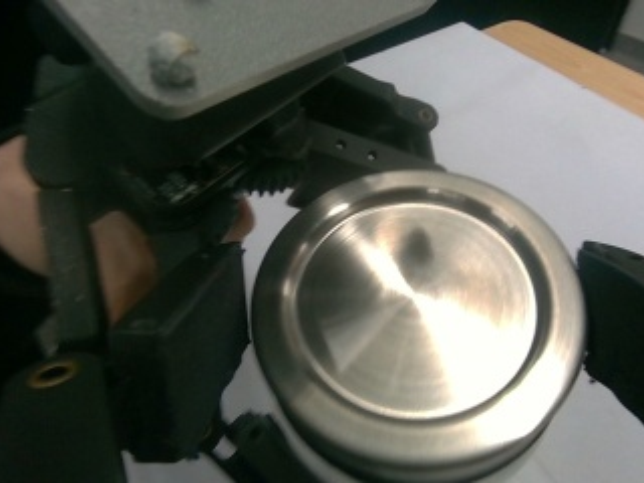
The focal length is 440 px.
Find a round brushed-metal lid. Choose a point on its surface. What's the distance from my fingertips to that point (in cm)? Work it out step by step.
Where the fingertips would meet: pixel (404, 266), depth ≈ 11.2 cm
Round brushed-metal lid: pixel (419, 306), depth ≈ 7.9 cm
Ahead = object depth - fingertip depth = 7.9 - 11.2 = -3.3 cm
Right of the fingertips ≈ 0.0 cm
Down from the fingertips ≈ 0.5 cm
Distance = √(ahead² + right² + down²) = √((-3.3)² + 0.0² + 0.5²) = 3.3 cm
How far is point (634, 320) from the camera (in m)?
0.075
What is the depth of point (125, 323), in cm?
6.1
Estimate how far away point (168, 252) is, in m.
0.104
